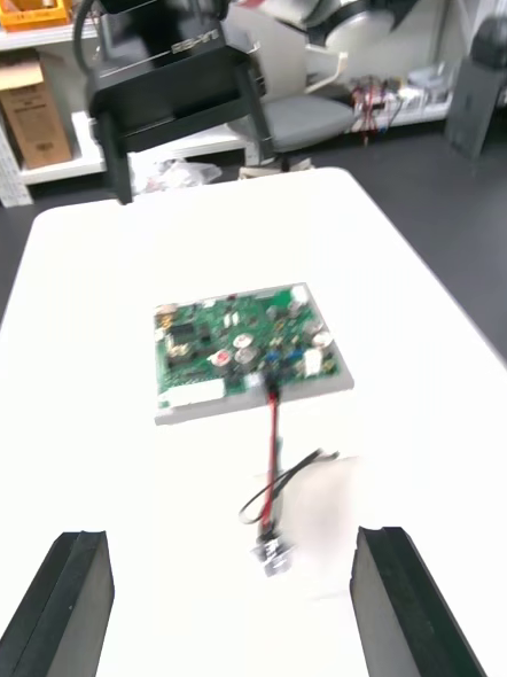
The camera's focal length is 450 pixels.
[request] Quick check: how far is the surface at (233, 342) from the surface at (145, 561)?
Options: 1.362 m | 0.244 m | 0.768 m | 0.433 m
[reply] 0.244 m
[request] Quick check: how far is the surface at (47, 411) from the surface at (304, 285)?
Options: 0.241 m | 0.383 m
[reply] 0.383 m
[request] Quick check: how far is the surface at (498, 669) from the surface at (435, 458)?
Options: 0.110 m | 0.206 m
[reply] 0.206 m
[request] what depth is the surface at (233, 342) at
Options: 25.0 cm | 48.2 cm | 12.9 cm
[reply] 48.2 cm
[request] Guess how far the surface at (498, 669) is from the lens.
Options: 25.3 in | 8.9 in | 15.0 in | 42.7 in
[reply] 15.0 in
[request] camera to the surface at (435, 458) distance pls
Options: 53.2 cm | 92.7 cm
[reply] 53.2 cm
